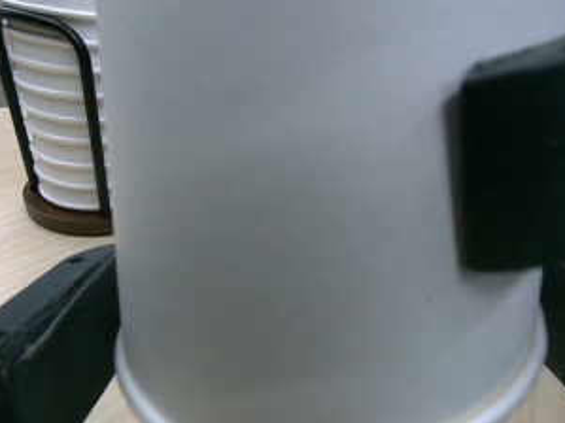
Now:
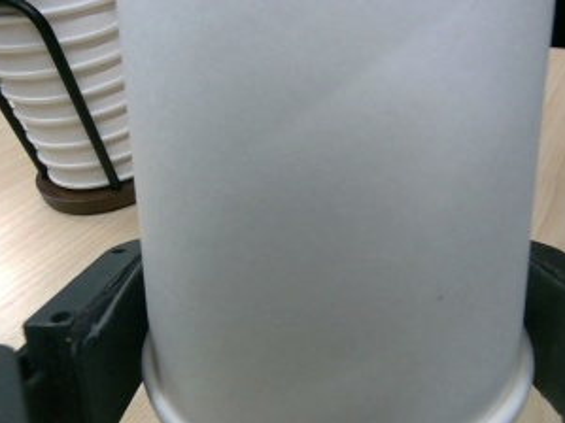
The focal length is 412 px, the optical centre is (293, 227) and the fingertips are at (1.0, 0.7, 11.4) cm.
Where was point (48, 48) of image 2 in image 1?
[81, 74]
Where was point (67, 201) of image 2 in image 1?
[51, 217]
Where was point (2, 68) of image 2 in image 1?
[27, 80]
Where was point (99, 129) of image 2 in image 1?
[105, 156]
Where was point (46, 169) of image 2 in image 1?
[37, 181]
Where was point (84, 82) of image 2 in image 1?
[102, 110]
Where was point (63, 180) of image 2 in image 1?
[52, 195]
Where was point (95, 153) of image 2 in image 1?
[94, 178]
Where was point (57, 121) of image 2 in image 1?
[66, 140]
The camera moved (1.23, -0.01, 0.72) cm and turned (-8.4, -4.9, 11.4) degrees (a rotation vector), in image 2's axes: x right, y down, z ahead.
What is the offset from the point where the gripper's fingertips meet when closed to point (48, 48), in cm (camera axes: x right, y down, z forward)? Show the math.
In image 1: (81, 74)
Lens distortion: small
Corrected for the turn = (81, 74) rotated by (8.4, 4.9, -11.4) degrees = (81, 53)
Parallax in x = 81 - 48 = 33 px
Pixels from centre = 81 - 293 = -212 px
Depth = (focal length * move right - pixels from centre * move ahead) / parallax = (412 * 1.23 - (-212) * 0.72) / 33 = (506.76 - (-152.64)) / 33 = 659.4 / 33 = 20.0 cm
Right of the camera ≈ -12.0 cm
Down from the camera ≈ -8.8 cm
From the fingertips = (right, down, depth) - fingertips = (-12.0, -8.8, 20.0) - (1.0, 0.7, 11.4) = (-13.0, -9.5, 8.6) cm
Between the fingers? no
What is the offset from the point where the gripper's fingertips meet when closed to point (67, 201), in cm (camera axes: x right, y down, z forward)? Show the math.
In image 1: (51, 217)
Lens distortion: small
Corrected for the turn = (51, 217) rotated by (8.4, 4.9, -11.4) degrees = (92, 201)
Parallax in x = 92 - 67 = 25 px
Pixels from centre = 92 - 293 = -201 px
Depth = (focal length * move right - pixels from centre * move ahead) / parallax = (412 * 1.23 - (-201) * 0.72) / 25 = (506.76 - (-144.72)) / 25 = 651.48 / 25 = 26.1 cm
Right of the camera = (x - centre x) * depth / focal length = (67 - 293) * 26.1 / 412 = -14.3 cm
Down from the camera = (y - centre y) * depth / focal length = (201 - 227) * 26.1 / 412 = -1.6 cm
From the fingertips = (right, down, depth) - fingertips = (-14.3, -1.6, 26.1) - (1.0, 0.7, 11.4) = (-15.3, -2.3, 14.7) cm
Between the fingers? no
